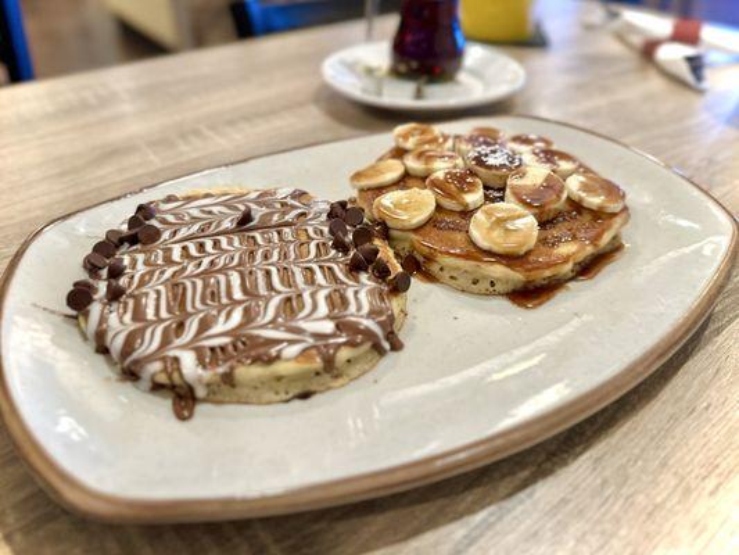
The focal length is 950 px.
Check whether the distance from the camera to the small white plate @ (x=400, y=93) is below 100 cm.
Yes

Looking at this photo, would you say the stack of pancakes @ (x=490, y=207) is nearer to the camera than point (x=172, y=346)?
No

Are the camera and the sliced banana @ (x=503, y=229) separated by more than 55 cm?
No

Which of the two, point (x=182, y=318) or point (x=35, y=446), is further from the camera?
point (x=182, y=318)

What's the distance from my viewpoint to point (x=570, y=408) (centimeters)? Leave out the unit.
35.8

